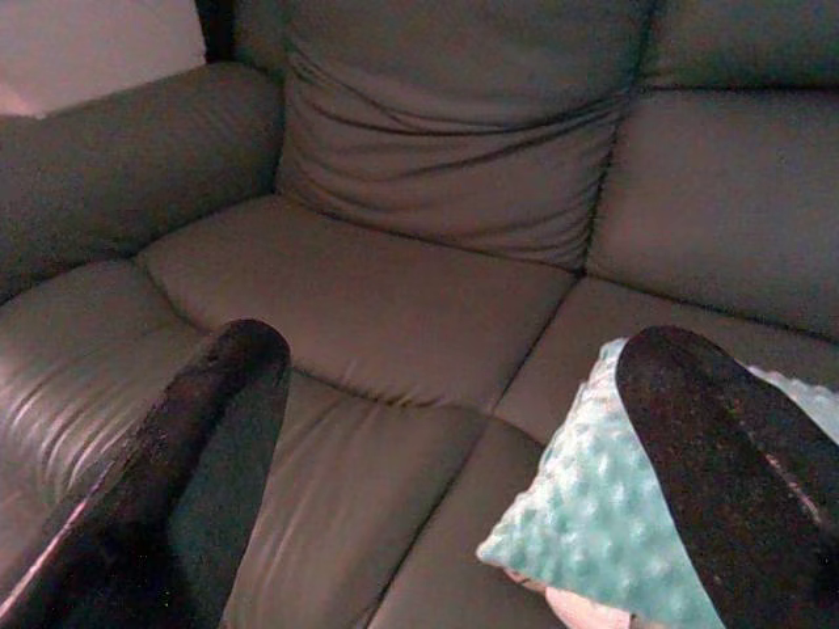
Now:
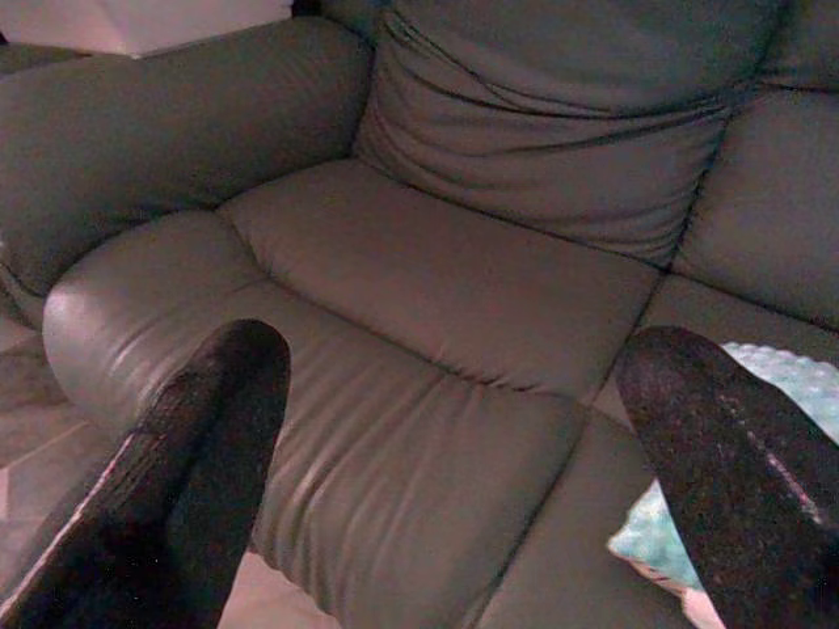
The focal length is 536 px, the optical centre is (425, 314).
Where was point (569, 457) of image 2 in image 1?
[461, 468]
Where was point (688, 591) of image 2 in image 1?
[549, 590]
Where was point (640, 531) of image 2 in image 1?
[502, 535]
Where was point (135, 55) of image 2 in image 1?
[40, 115]
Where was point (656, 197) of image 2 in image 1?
[558, 203]
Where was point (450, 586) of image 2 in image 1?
[331, 610]
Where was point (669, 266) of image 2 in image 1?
[580, 268]
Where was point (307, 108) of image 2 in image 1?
[222, 149]
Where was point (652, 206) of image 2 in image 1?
[556, 212]
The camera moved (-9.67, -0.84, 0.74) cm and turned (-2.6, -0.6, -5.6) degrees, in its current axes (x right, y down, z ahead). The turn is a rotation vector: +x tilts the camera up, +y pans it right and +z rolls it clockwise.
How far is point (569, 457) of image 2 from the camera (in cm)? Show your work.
In image 1: (461, 468)
Lens distortion: small
Without the rotation = (461, 468) rotated by (2.6, 0.6, 5.6) degrees = (452, 445)
Disparity in x = 452 - 569 = -117 px
Pixels from centre = 452 - 425 = 27 px
Depth = (focal length * move right - pixels from centre * move ahead) / disparity = (536 * (-9.67) - 27 * 0.74) / (-117) = (-5183.12 - 19.98) / (-117) = -5203.1 / (-117) = 44.5 cm
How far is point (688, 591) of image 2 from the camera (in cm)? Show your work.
In image 1: (549, 590)
Lens distortion: small
Without the rotation = (549, 590) rotated by (2.6, 0.6, 5.6) degrees = (526, 571)
Disparity in x = 526 - 688 = -162 px
Pixels from centre = 526 - 425 = 101 px
Depth = (focal length * move right - pixels from centre * move ahead) / disparity = (536 * (-9.67) - 101 * 0.74) / (-162) = (-5183.12 - 74.74) / (-162) = -5257.86 / (-162) = 32.5 cm
